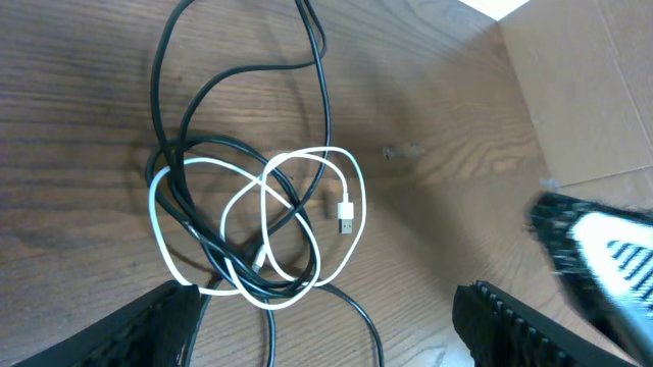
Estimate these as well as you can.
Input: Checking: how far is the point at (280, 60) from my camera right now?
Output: The camera is 31.5 cm from the point at (280, 60).
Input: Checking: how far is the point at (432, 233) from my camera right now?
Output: The camera is 39.5 cm from the point at (432, 233).
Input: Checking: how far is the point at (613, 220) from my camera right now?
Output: The camera is 13.6 cm from the point at (613, 220).
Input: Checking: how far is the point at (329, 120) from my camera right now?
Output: The camera is 33.0 cm from the point at (329, 120).
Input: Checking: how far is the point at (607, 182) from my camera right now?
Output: The camera is 64.8 cm from the point at (607, 182).
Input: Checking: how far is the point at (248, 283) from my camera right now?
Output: The camera is 22.6 cm from the point at (248, 283).
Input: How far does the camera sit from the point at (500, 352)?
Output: Roughly 7.2 cm.
